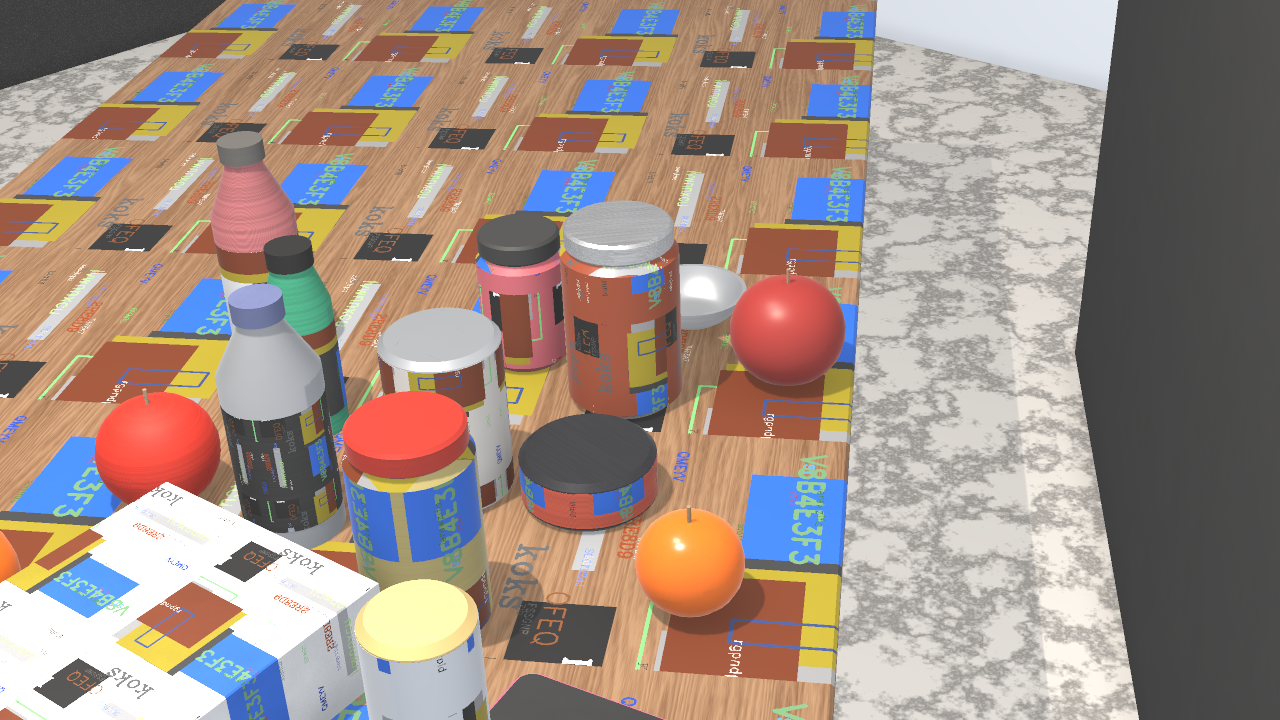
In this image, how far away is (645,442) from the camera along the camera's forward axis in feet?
3.135

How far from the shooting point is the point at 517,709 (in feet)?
2.613

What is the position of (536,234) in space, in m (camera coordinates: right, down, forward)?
(-0.071, -0.086, 1.065)

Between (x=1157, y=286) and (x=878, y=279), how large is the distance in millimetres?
870

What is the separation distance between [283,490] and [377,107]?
2.382 ft

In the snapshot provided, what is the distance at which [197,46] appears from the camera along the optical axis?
173.3cm

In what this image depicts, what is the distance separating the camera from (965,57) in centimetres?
335.0

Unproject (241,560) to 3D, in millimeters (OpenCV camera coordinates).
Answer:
(-211, 106, 826)

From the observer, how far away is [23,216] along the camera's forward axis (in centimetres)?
135.9

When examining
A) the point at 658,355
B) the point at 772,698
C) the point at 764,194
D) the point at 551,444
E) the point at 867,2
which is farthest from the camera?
the point at 867,2

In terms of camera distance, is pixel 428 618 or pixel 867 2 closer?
pixel 428 618

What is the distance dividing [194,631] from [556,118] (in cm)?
83.3

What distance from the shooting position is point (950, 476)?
2.018 m

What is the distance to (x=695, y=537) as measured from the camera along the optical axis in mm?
840

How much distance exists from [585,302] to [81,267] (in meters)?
0.499

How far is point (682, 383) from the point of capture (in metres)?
1.081
